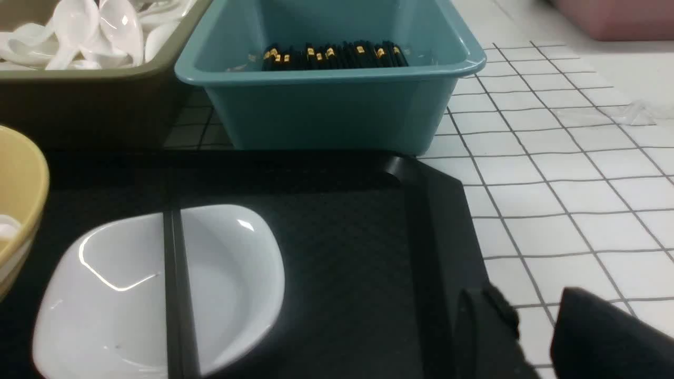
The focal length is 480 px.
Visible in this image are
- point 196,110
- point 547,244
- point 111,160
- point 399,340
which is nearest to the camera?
point 399,340

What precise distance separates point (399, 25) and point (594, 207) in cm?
34.7

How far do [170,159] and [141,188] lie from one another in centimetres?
3.6

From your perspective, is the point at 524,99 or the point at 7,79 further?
the point at 524,99

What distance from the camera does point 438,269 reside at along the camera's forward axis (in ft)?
0.883

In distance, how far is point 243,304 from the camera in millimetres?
276

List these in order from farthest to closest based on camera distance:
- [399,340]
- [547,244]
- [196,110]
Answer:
[196,110] > [547,244] > [399,340]

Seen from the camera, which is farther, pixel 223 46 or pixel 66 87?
pixel 223 46

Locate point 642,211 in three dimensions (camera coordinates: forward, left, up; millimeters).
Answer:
(355, -219, -10)

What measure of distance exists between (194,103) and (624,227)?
0.412m

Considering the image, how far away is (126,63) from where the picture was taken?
1.449 feet

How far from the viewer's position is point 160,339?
26.0 centimetres

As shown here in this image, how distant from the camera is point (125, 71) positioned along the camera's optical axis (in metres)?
0.356

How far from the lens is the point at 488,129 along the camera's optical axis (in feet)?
1.498

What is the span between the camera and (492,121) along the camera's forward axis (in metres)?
0.468

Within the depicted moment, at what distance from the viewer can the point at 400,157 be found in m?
0.391

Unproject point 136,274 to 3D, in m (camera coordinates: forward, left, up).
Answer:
(0.289, 0.126, -0.046)

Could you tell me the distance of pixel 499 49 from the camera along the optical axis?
0.621m

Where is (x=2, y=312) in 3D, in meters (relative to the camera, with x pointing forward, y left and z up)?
(0.285, 0.205, -0.068)

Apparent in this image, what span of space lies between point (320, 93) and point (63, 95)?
19.6 cm

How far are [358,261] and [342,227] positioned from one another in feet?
0.121

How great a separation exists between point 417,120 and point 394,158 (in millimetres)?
36
